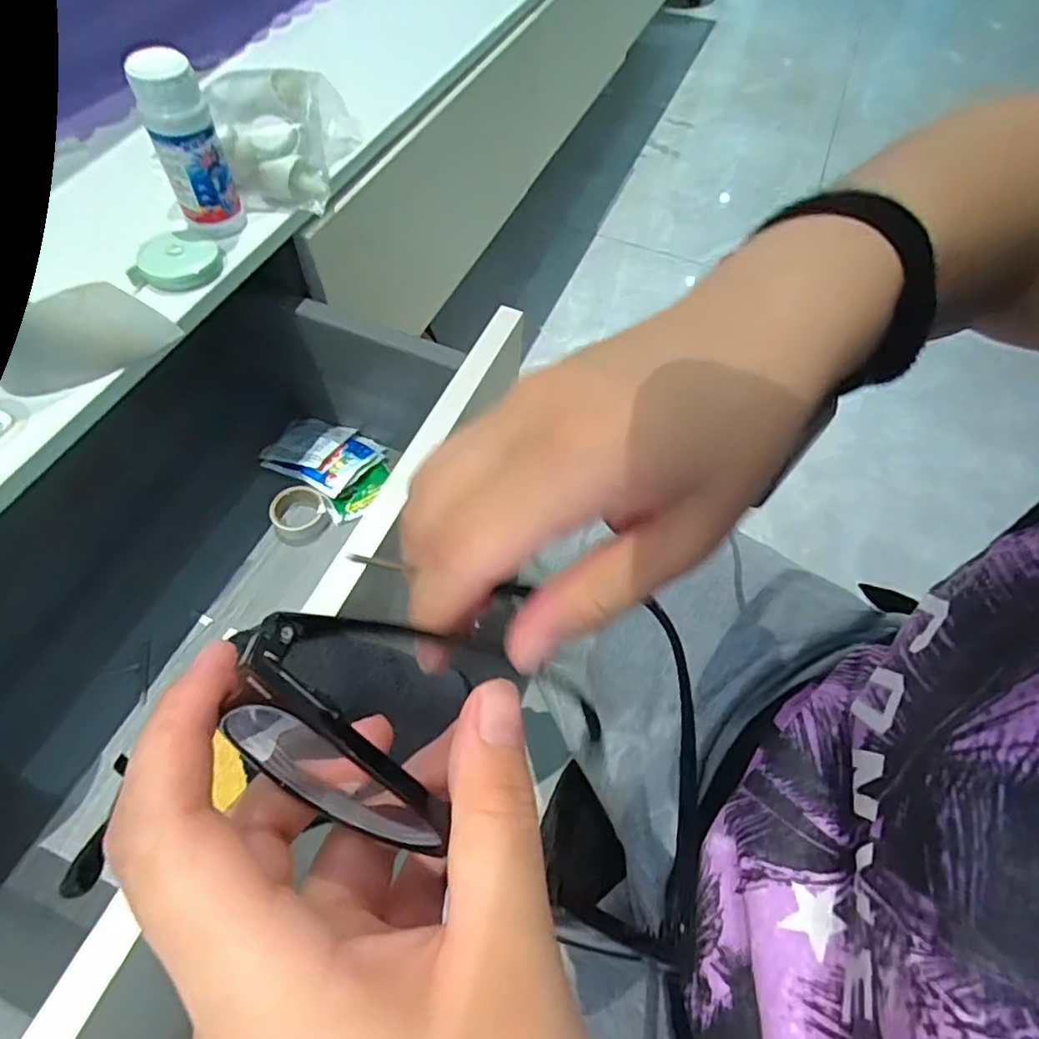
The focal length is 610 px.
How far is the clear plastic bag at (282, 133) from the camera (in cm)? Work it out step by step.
Opposite edges: (215, 132), (360, 132)
Real size ≈ 11.1 cm
Size in the image = 360 − 215 = 145 px
Distance from the camera = focal length × real size ÷ size in the image = 610 × 11.1 ÷ 145 = 46.7 cm
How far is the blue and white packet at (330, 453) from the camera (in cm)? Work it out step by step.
Opposite edges: (259, 457), (386, 448)
Real size ≈ 12.2 cm
Size in the image = √((386 − 259)² + (457 − 448)²) = 127 px
Distance from the camera = focal length × real size ÷ size in the image = 610 × 12.2 ÷ 127 = 58.6 cm
